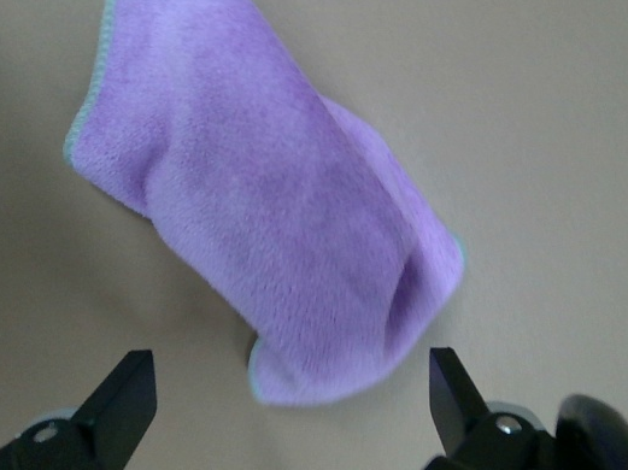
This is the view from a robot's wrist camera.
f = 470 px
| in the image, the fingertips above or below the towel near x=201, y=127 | Below |
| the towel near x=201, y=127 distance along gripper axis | 4.0 centimetres |
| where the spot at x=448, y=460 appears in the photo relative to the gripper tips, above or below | Below |
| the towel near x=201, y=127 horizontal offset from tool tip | Left 4.0 centimetres |
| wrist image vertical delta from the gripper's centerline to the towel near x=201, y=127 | Up 7.9 centimetres |
